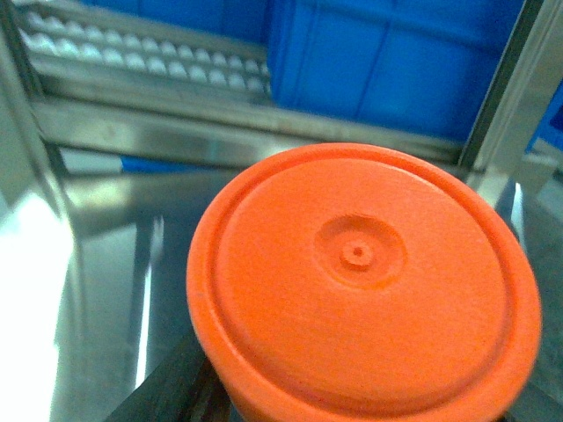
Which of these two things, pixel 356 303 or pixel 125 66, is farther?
pixel 125 66

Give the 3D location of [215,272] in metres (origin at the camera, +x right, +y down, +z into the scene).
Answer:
(-0.012, 0.009, 0.062)

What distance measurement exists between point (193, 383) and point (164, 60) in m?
0.75

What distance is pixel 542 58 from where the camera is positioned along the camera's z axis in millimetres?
424

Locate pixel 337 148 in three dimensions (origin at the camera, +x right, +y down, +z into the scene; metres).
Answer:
(0.010, -0.014, 0.070)

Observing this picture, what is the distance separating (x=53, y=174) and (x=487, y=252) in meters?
0.48

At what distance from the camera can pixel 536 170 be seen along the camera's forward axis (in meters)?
0.59

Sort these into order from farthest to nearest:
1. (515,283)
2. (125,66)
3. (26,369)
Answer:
1. (125,66)
2. (26,369)
3. (515,283)

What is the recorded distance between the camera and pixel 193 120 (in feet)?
1.58

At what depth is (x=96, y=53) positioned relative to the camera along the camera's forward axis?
2.058 feet

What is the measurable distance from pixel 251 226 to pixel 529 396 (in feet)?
0.19

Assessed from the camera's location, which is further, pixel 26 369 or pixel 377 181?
pixel 26 369

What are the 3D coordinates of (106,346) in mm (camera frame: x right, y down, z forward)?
(-128, 92, 250)

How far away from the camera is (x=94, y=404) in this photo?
0.715 ft

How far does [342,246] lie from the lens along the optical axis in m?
0.06

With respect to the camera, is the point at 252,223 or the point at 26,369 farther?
the point at 26,369

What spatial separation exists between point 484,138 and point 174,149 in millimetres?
420

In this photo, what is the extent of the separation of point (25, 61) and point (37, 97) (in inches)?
1.55

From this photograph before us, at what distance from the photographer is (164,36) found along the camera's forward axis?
0.79 metres

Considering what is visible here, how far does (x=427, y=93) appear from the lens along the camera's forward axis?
526 millimetres

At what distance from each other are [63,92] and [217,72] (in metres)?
0.33

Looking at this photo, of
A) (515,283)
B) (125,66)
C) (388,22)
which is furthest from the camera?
(125,66)

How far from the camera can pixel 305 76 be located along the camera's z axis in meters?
0.51
